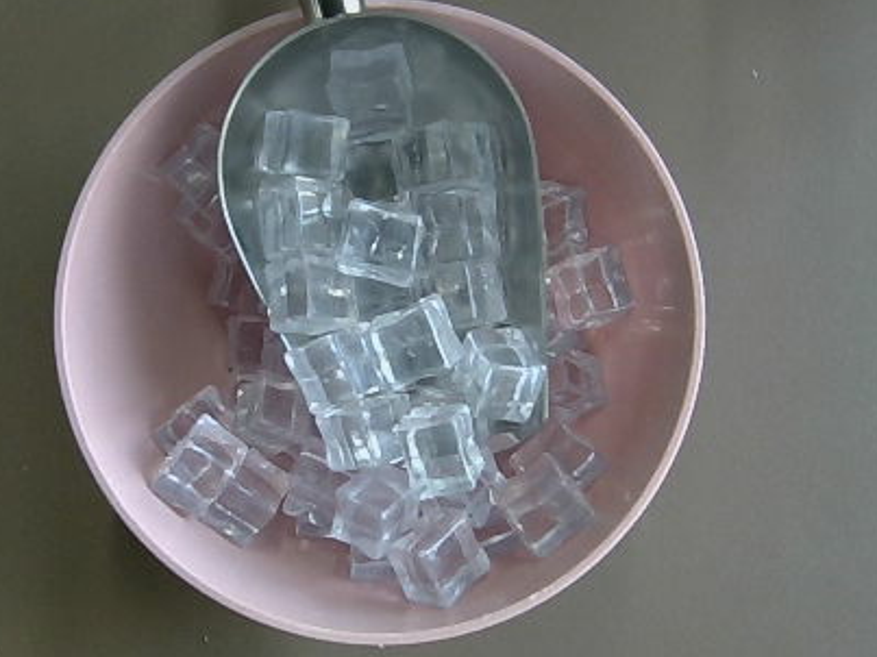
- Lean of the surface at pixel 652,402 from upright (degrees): 11
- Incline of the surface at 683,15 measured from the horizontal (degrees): 0
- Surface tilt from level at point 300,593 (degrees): 77
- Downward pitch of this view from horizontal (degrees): 82
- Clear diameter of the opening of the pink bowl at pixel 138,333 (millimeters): 190
